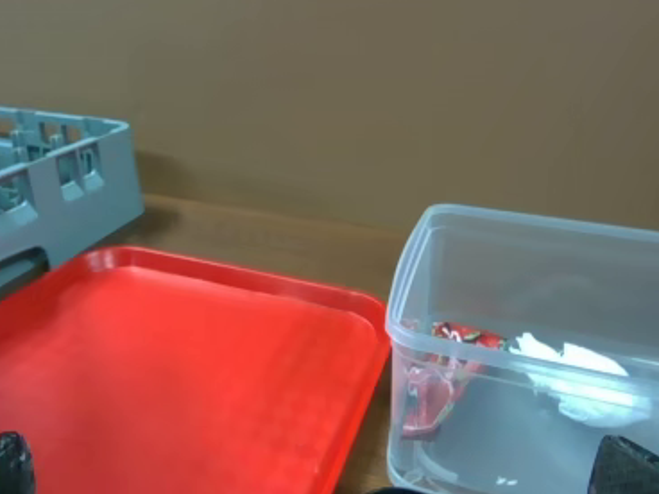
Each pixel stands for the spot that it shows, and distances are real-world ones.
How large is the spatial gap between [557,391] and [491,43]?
377 mm

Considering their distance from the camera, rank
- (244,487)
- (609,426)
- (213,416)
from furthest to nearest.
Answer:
(213,416) > (244,487) > (609,426)

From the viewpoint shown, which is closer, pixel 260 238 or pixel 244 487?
pixel 244 487

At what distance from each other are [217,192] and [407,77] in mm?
259

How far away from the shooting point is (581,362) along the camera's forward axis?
1.188ft

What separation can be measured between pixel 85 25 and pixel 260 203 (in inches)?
11.13

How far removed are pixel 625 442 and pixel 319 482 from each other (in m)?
0.255

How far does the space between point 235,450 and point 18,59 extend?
1.949 feet

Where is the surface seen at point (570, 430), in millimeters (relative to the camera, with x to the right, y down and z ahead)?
(112, 85, 272)

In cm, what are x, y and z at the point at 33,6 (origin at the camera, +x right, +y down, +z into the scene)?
(-34.3, -27.9, 65.8)

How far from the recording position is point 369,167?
62.0 cm

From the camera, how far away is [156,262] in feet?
1.729

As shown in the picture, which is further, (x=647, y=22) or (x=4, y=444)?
(x=647, y=22)

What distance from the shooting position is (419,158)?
600 millimetres

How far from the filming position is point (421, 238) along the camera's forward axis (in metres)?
0.368

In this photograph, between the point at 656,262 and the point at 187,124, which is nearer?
the point at 656,262

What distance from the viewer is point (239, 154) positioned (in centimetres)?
65.8

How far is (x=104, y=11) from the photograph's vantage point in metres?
0.636

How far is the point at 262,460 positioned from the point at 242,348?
11.1cm

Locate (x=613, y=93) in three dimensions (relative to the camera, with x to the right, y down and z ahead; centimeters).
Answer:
(25.4, -13.7, 52.5)

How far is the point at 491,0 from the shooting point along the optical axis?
1.716ft

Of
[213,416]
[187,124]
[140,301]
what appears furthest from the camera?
[187,124]

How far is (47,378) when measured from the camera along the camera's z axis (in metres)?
0.386
